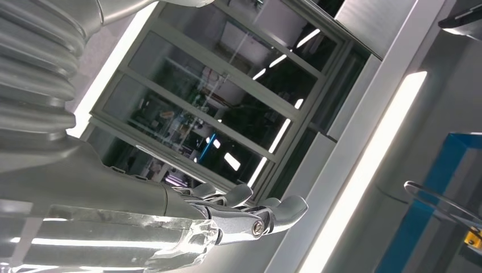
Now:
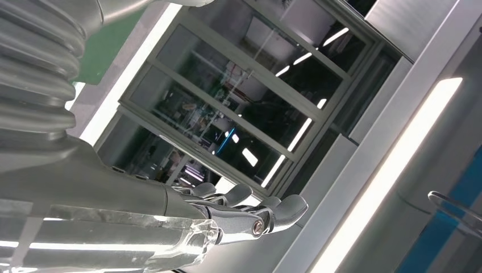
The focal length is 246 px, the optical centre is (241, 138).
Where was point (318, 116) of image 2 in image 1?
[296, 116]
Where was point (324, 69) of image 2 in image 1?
[299, 69]
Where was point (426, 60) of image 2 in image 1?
[394, 57]
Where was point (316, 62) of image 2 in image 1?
[291, 64]
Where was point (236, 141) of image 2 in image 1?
[217, 147]
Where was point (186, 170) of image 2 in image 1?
[168, 180]
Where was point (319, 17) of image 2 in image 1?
[291, 20]
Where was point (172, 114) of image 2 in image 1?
[149, 122]
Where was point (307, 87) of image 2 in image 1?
[284, 88]
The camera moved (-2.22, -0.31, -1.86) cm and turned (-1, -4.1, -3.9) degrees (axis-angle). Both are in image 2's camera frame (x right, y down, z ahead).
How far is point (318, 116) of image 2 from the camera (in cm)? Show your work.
Same point in image 1: (296, 116)
Lens distortion: small
Corrected for the turn = (296, 116) rotated by (1, 4.1, 3.9) degrees = (316, 116)
Disparity in x = 316 - 318 = -2 px, too small to triangulate
Depth by eye: about 299.1 cm
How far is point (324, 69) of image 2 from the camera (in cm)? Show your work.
Same point in image 1: (299, 69)
Lens distortion: small
Corrected for the turn = (299, 69) rotated by (1, 4.1, 3.9) degrees = (323, 68)
Disparity in x = 323 - 324 = -1 px, too small to triangulate
Depth by eye: about 307.1 cm
